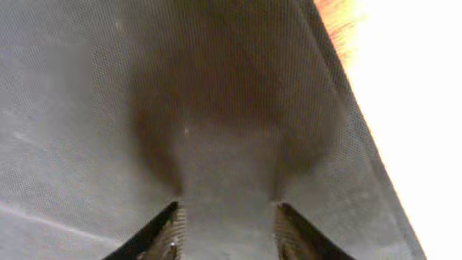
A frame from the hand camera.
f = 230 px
How far back from the lens is the shirt seen at (108,108)? Answer: 8.8 cm
From the gripper's perspective, how far above or below its aim is the shirt seen at (108,108)? Answer: 4.1 cm up
Lateral shift needed to align the end effector with the shirt seen at (108,108)? Answer: 4.6 cm left
